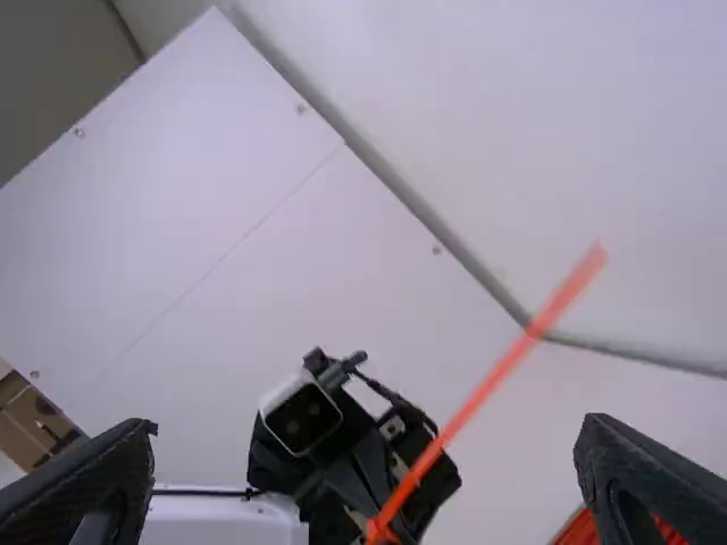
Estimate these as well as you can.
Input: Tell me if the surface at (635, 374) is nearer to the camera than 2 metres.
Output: Yes
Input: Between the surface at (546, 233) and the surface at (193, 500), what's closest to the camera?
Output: Of the surface at (546, 233) and the surface at (193, 500), the shallower in depth is the surface at (193, 500).
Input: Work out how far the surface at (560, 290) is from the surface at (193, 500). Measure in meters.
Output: In the real scene, the surface at (560, 290) and the surface at (193, 500) are separated by 0.645 metres, point to point.
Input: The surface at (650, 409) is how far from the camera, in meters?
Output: Seen from the camera, the surface at (650, 409) lies at a depth of 0.614 metres.
